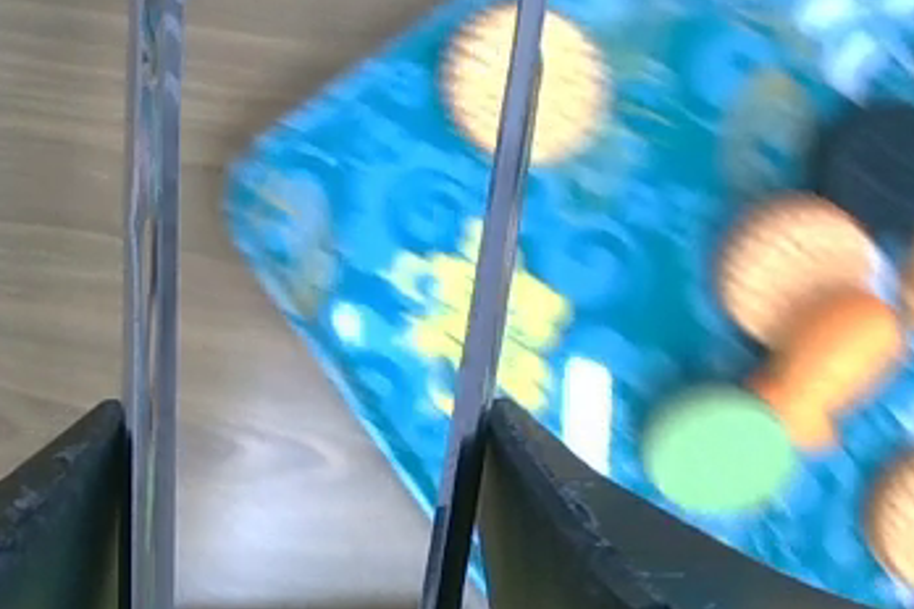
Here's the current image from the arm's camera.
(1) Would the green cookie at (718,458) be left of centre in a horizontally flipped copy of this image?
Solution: Yes.
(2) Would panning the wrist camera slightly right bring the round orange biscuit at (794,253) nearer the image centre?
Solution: Yes.
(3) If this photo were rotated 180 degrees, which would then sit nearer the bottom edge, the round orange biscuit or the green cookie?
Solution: The round orange biscuit.
